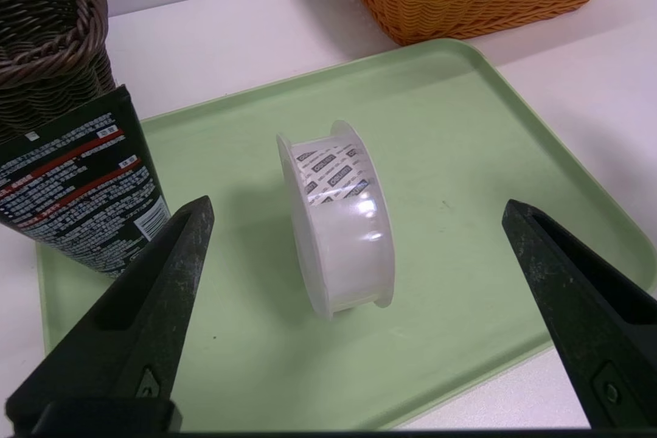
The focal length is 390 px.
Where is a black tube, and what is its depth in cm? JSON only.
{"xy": [67, 194], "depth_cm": 17.3}
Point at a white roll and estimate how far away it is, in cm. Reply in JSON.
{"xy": [339, 224], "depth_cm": 17.1}
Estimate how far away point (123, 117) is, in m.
0.170
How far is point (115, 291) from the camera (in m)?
0.082
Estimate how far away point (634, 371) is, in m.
0.070
